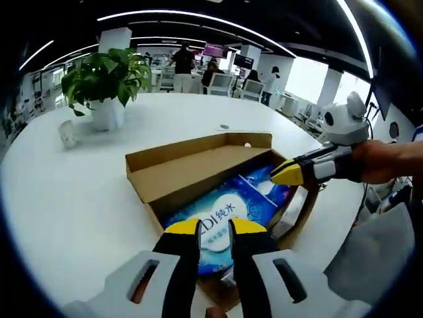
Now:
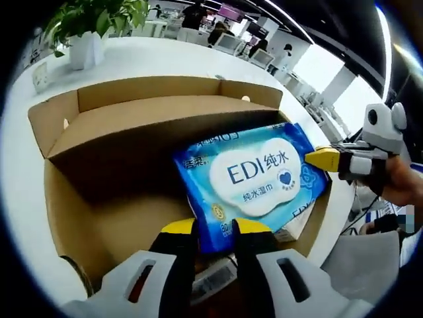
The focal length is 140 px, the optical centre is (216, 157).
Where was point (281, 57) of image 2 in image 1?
[271, 81]
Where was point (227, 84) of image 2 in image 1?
[231, 136]
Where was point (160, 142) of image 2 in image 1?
[204, 189]
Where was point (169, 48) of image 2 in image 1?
[174, 104]
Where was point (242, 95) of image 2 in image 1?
[244, 143]
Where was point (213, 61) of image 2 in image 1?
[213, 107]
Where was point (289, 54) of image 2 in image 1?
[278, 76]
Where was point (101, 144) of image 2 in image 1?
[175, 194]
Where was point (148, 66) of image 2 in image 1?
[164, 126]
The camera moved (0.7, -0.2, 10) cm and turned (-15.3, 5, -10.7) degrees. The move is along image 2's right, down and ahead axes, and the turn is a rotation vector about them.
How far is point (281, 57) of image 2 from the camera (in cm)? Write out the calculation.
Same point in image 1: (271, 81)
Lens distortion: too large to triangulate
Estimated depth ≈ 256.6 cm
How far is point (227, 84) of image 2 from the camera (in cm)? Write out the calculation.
Same point in image 1: (231, 136)
Lens distortion: too large to triangulate
Estimated depth ≈ 27.9 cm
